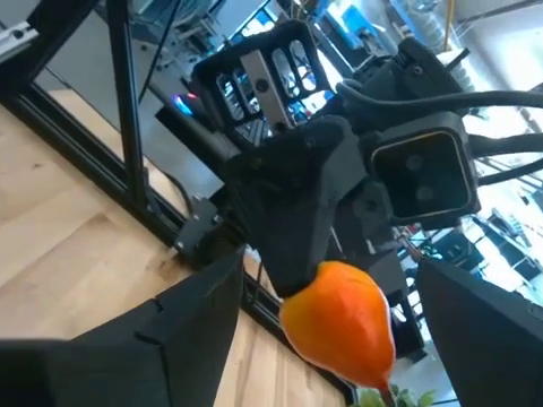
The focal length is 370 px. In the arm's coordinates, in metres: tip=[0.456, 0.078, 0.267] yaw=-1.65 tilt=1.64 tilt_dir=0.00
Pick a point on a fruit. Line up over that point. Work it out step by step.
Fruit: at (339, 319)
Going straight down, the gripper lands at: (337, 270)
Offset right in the picture ≈ 0.006 m
Offset up in the picture ≈ -0.013 m
Picture right, in the arm's axes = (cos(yaw), sin(yaw)) = (cos(-1.65), sin(-1.65)) = (-0.079, -0.997)
Picture up, in the arm's axes = (-sin(yaw), cos(yaw)) = (0.997, -0.079)
Move = offset right × picture right + offset up × picture up = 0.006 × (-0.079, -0.997) + (-0.013) × (0.997, -0.079) = (-0.013, -0.005) m
Target = tip + move = (0.456, 0.078) + (-0.013, -0.005) = (0.443, 0.073) m
Distance to move = √((-0.013)² + (-0.005)²) = 0.014 m
Lined up already (within 0.02 m)? 0.014 < 0.02, so yes
